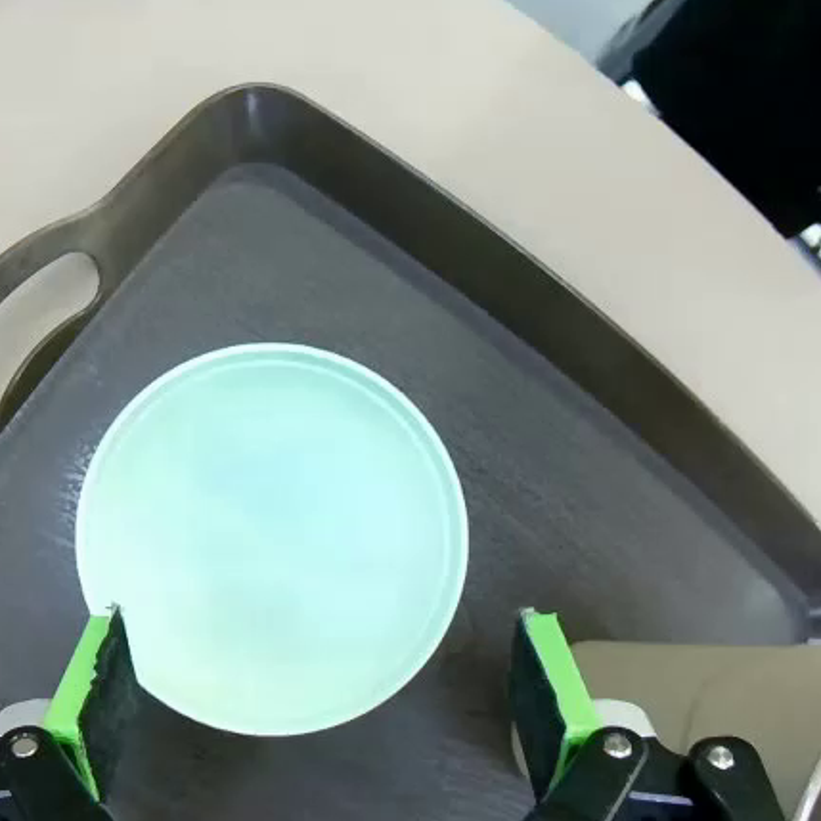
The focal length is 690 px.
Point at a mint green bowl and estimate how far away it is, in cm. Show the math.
Position in the image: (280, 628)
Edges: (163, 377), (385, 698)
Apparent size = √((385 − 163)² + (698 − 377)²) = 390 px
True size ≈ 11.1 cm
Depth = focal length × true size / apparent size = 690 × 11.1 / 390 = 19.6 cm
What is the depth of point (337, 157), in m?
0.26
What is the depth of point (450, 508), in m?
0.20
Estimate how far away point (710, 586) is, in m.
0.26
